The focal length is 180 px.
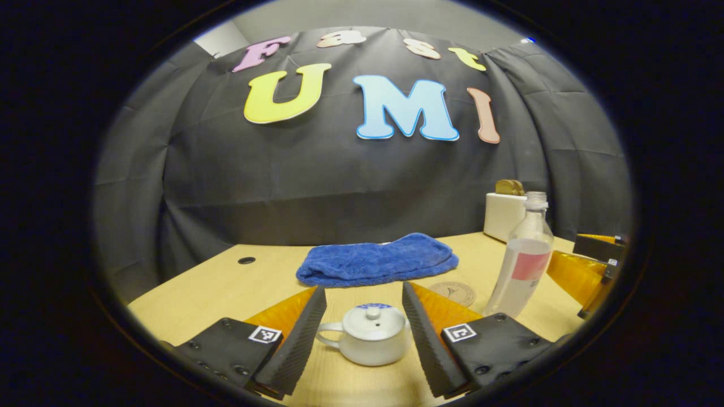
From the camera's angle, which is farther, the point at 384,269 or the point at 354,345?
the point at 384,269

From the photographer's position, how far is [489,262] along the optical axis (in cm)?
35.7

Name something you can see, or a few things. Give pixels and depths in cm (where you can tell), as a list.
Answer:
- folded blue terry towel (378, 259): 36.0 cm
- pink label (520, 265)
- small white ceramic teapot (367, 342)
- light wooden bench (226, 288): 29.0 cm
- round tan coaster (454, 293)

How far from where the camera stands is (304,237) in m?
0.604

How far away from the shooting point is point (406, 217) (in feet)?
1.989

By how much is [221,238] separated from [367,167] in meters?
0.687

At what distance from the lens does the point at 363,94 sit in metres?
0.543

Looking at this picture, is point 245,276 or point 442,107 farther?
point 442,107

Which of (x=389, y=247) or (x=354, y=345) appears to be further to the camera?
(x=389, y=247)

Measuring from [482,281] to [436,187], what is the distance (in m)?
0.404

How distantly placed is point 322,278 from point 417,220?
40.3cm

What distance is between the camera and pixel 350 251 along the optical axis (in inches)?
16.01

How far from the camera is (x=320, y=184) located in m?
0.579

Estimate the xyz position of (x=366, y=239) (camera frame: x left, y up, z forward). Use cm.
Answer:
(-1.5, -12.2, 61.4)

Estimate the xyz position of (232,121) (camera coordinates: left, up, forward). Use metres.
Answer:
(0.527, 0.401, 0.514)

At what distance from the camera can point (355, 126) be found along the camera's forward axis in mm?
557

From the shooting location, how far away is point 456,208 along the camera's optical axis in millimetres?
606

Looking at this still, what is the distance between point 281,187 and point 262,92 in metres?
0.477
